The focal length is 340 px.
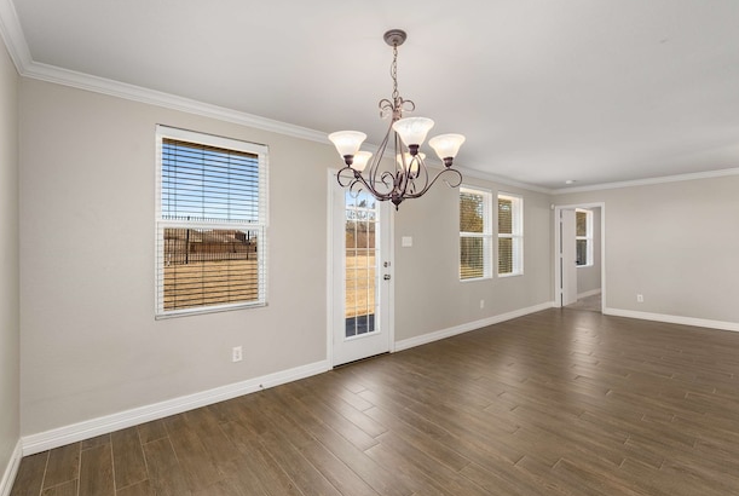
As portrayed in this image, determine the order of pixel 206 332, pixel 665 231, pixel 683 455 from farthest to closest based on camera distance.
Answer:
pixel 665 231, pixel 206 332, pixel 683 455

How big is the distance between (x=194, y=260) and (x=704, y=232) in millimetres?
7162

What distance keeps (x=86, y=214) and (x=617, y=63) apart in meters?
3.69

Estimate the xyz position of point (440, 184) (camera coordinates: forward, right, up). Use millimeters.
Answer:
(4779, 1009, 896)

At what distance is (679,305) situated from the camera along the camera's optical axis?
5531 mm

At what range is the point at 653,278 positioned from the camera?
5789 millimetres

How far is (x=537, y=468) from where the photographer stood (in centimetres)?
200

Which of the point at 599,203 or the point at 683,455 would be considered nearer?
the point at 683,455

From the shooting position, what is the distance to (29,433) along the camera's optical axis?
220cm

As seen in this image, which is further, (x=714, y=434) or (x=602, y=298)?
(x=602, y=298)

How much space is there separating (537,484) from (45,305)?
10.6 feet

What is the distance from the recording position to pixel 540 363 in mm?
3739

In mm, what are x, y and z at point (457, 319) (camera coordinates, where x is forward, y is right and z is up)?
(5033, 1311, -1064)

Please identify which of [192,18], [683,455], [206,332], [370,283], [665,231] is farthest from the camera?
[665,231]

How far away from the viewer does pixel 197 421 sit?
2.60 m

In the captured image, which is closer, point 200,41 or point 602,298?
point 200,41

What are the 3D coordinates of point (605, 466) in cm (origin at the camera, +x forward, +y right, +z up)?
(201, 140, -129)

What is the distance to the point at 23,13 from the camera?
5.71 feet

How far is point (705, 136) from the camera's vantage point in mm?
3542

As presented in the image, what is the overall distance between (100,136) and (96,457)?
2146 millimetres

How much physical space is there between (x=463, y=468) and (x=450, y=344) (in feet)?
8.41

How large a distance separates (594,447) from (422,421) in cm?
112

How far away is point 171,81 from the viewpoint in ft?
8.01
